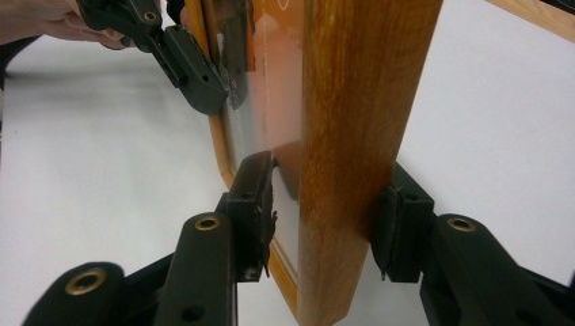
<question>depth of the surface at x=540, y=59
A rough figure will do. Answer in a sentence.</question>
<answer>The depth of the surface at x=540, y=59 is 11in.</answer>
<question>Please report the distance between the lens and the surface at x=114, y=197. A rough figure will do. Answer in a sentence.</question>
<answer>The surface at x=114, y=197 has a depth from the camera of 8in.</answer>
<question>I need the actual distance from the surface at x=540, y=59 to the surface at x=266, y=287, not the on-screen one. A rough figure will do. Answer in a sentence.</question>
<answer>The straight-line distance between the surface at x=540, y=59 and the surface at x=266, y=287 is 12in.</answer>
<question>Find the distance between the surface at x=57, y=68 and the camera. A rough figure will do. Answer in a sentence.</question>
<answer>In this image, the depth of the surface at x=57, y=68 is roughly 12in.</answer>
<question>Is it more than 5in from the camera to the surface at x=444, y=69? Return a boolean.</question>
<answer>True</answer>
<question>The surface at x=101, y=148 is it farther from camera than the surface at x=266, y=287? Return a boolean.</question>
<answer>True</answer>
